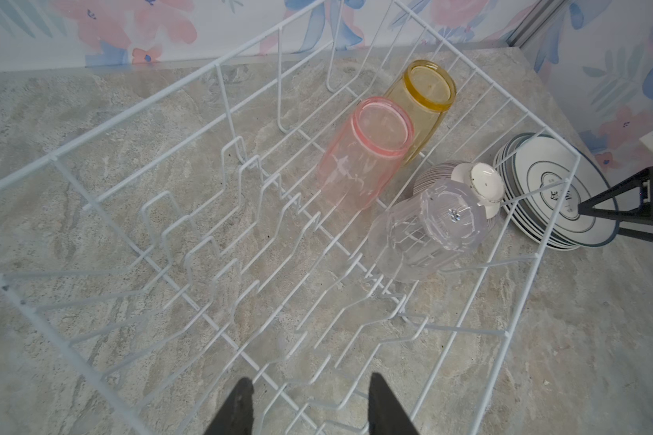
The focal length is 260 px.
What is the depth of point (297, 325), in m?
0.286
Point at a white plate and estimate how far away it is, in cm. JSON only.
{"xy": [541, 160], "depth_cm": 42.5}
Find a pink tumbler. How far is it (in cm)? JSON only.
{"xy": [360, 161], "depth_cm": 25.1}
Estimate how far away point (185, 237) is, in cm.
28.9
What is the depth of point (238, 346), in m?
0.267
